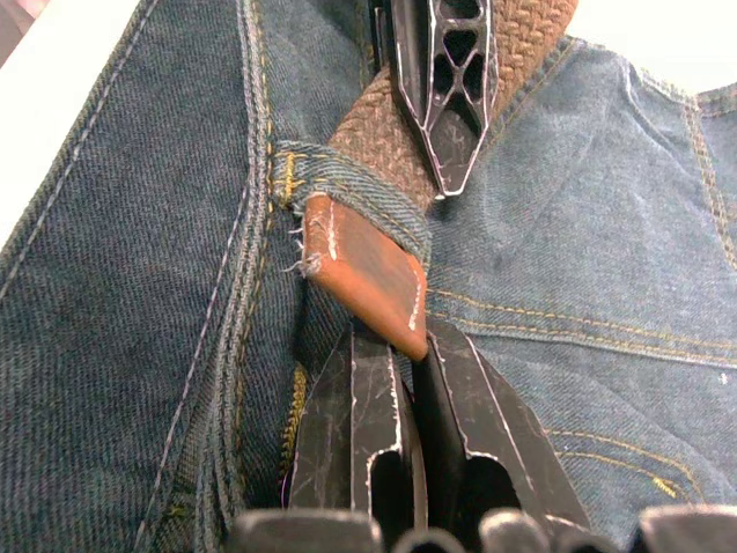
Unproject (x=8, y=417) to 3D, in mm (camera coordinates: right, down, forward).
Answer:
(-64, 25, 79)

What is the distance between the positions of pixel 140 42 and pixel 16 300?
7.0 cm

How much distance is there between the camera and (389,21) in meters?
0.115

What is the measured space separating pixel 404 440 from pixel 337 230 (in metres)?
0.039

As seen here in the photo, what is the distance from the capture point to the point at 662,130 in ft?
0.703

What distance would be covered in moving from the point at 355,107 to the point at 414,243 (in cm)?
3.7

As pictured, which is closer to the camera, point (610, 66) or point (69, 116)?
point (69, 116)

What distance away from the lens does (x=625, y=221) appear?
17.6cm

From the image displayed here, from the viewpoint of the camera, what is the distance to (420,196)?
11.3 centimetres

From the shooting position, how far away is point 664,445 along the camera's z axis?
5.46 inches

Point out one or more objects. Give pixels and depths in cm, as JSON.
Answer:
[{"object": "dark brown braided belt", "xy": [397, 127], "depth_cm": 11.0}]

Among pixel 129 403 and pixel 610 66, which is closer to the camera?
pixel 129 403

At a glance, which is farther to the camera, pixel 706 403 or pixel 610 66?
pixel 610 66

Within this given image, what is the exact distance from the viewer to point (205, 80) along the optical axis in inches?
4.57

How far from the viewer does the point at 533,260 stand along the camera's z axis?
146 mm

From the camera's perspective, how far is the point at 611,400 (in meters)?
0.138

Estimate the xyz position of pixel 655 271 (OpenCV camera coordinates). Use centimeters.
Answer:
(11.1, -0.2, 17.2)
